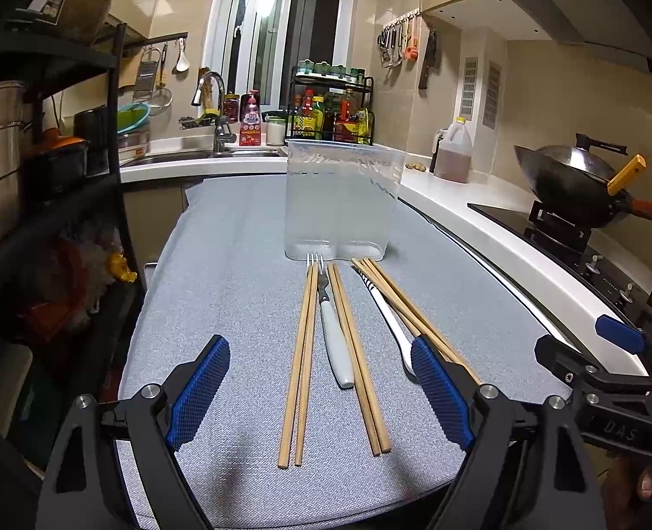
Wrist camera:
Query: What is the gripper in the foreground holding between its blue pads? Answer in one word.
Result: Nothing
Query: What is the distance between the camera and the grey mat near [235, 287]? Use a full sentence.
Result: The camera is separated from the grey mat near [235, 287] by 28.4 cm.
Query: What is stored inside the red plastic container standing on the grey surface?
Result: The container on the grey surface is clear rather than red, and it looks empty.
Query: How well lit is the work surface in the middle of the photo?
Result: The work surface is brightly and fairly evenly lit, so the things on it are easy to see.
Query: which of the spot at pixel [252, 462] and the spot at pixel [488, 213] does the camera see from farther away
Use a full sentence.
Result: Of the spot at pixel [252, 462] and the spot at pixel [488, 213], the camera is farther from the spot at pixel [488, 213].
Query: What's the depth to the spot near [336, 330]? Use a full sentence.
Result: Seen from the camera, the spot near [336, 330] lies at a depth of 23.0 cm.
Query: Please report how much more distance separates the camera from the spot at pixel [400, 155] than from the spot at pixel [508, 340]. Use a full sentence.
Result: The depth offset of the spot at pixel [400, 155] relative to the spot at pixel [508, 340] is 5.6 cm.
